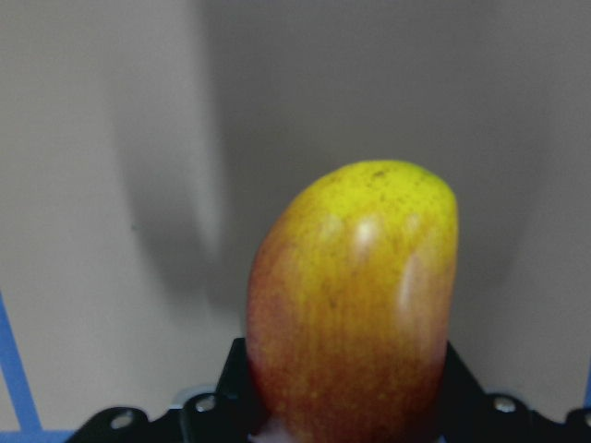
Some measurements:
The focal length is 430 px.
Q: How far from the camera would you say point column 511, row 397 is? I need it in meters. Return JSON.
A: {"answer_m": 0.110}
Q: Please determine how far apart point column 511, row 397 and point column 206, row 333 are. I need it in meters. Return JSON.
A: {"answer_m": 0.122}
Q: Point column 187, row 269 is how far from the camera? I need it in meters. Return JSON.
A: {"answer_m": 0.177}
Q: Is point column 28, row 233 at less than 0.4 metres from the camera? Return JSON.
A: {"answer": true}
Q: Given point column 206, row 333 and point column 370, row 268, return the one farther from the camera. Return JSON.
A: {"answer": "point column 206, row 333"}
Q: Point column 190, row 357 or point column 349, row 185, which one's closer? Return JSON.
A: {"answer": "point column 349, row 185"}
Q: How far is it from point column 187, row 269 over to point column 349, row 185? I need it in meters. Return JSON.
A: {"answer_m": 0.086}
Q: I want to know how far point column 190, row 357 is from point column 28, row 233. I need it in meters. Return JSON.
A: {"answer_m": 0.085}
